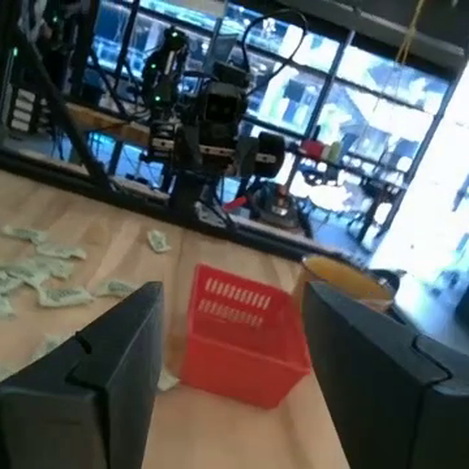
Question: Where does the red basket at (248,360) lie vertically with respect to the gripper's line of approach, according to the wrist camera, in centimetres? Answer in a sentence.
Answer: The up/down move of the end effector in its own frame that lines it up with the red basket is 16.3 cm down.

Question: tcp to the red basket along the approach axis, how far
Report lengths in centimetres. Answer in a sentence.
Answer: Only counting the approach direction, the red basket is forward of the fingertip plane by 19.2 cm.

Question: The gripper must shift which way to line up with the red basket, left or right? Answer in a sentence.
Answer: The red basket lies to the gripper's right.

